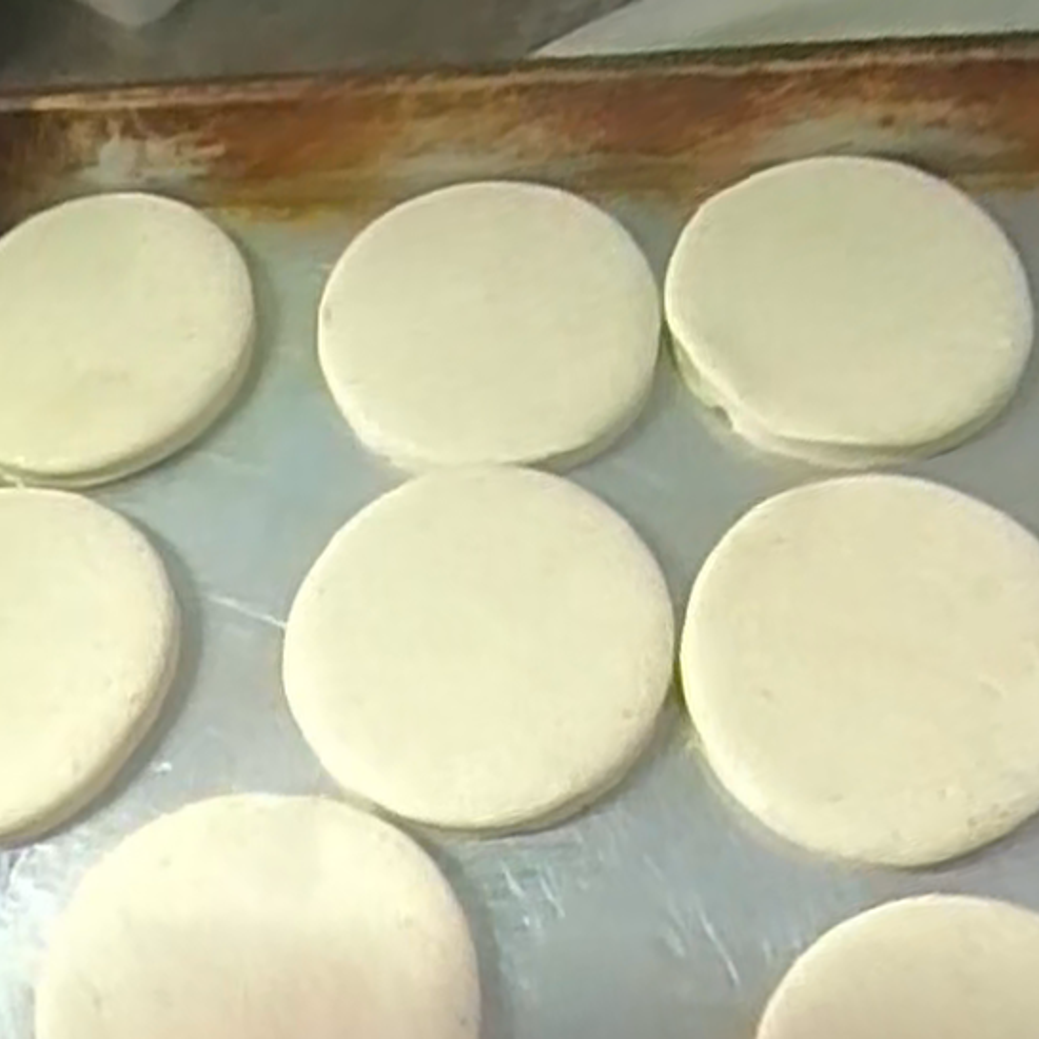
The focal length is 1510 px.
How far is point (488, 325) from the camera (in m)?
0.436
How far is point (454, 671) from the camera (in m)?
0.391
